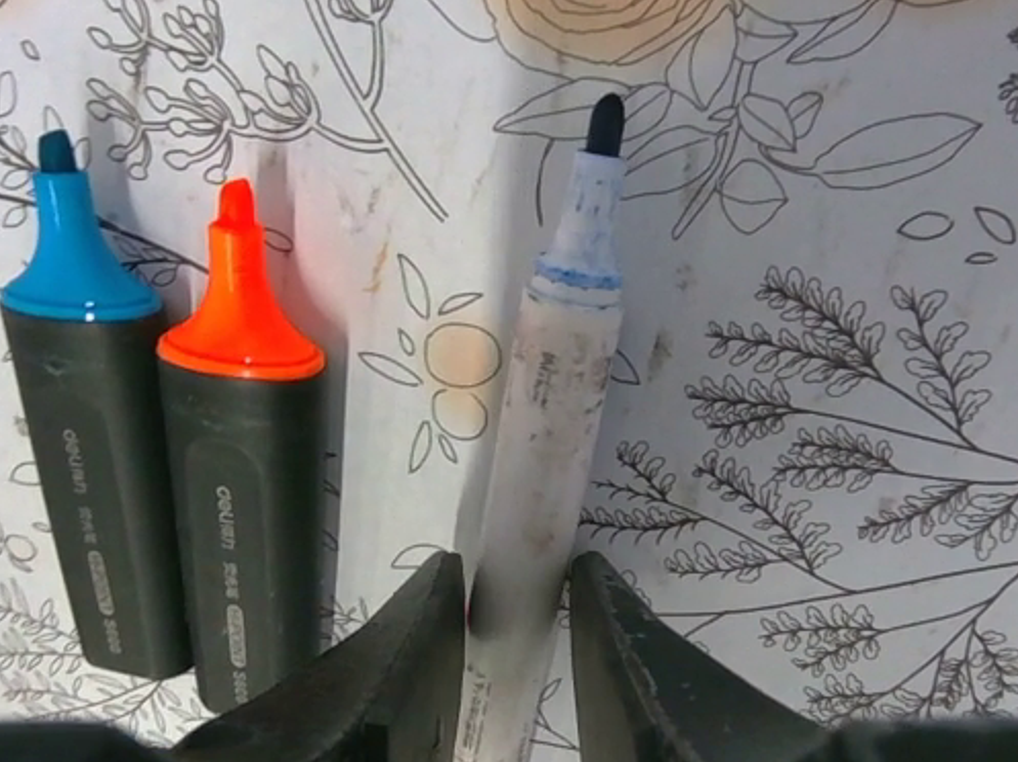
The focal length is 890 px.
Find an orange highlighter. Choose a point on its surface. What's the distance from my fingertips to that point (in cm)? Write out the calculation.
Where the fingertips would meet: pixel (515, 570), depth ≈ 14.9 cm
Orange highlighter: pixel (242, 367), depth ≈ 13.3 cm
Forward = object depth − fingertip depth = 13.3 − 14.9 = -1.6 cm
Right of the fingertips ≈ -4.1 cm
Down from the fingertips ≈ -3.2 cm
Distance = √(forward² + right² + down²) = √((-1.6)² + (-4.1)² + (-3.2)²) = 5.4 cm
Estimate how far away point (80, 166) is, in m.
0.144
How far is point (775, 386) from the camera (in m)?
0.133
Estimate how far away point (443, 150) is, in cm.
13.0
